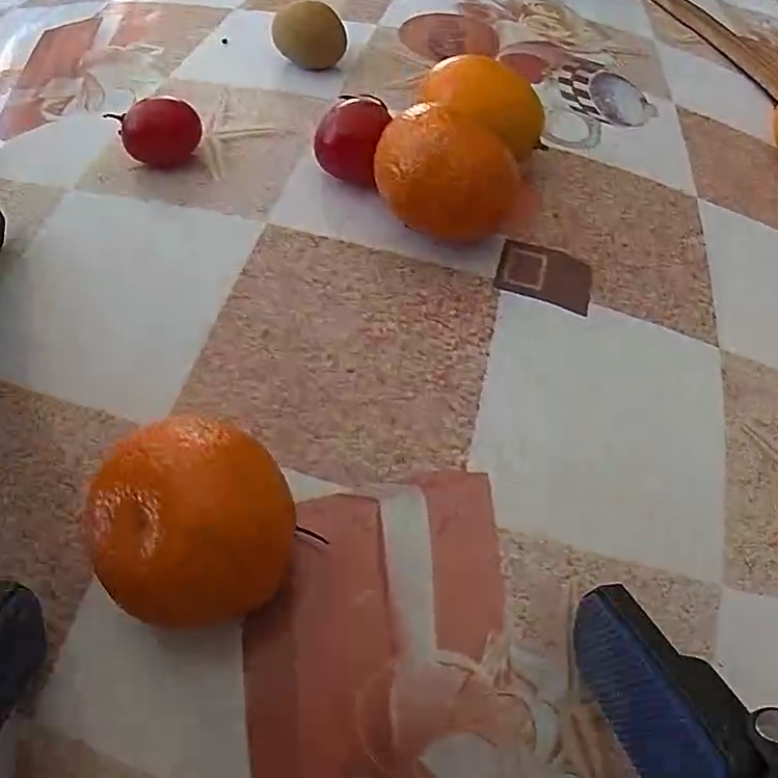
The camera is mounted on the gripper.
direction to move the red fruit at [347, 135] to reach the orange at [191, 519], left or right: left
the red fruit at [347, 135] is the destination; in depth from the camera, the orange at [191, 519] goes farther
For the red fruit at [347, 135] versus the orange at [191, 519] in the camera frame, the vertical direction is up.
